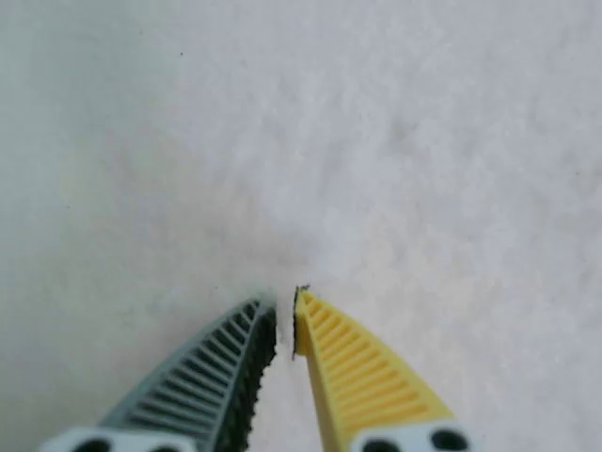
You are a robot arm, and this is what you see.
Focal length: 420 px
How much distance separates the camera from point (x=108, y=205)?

Approximately 6.6 inches

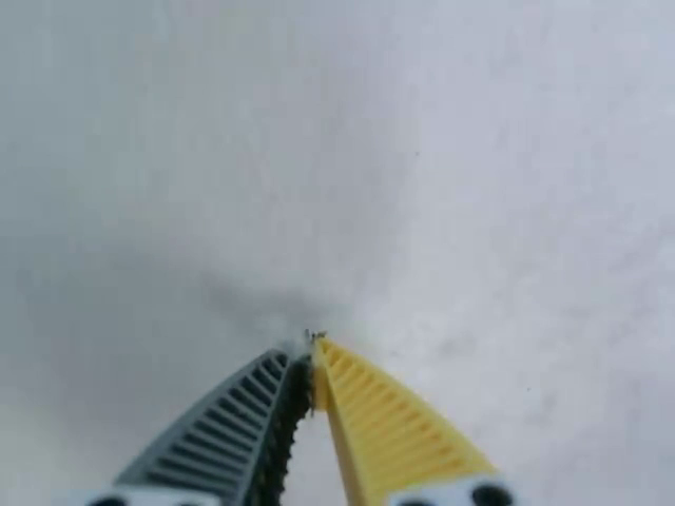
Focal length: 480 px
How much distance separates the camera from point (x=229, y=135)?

Approximately 4.8 inches

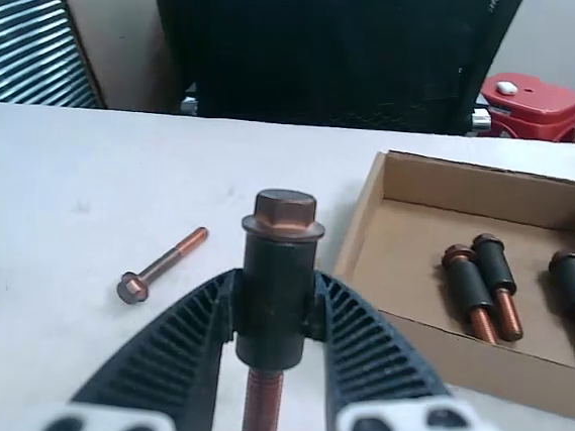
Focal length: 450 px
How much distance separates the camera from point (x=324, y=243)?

Approximately 13.3 inches

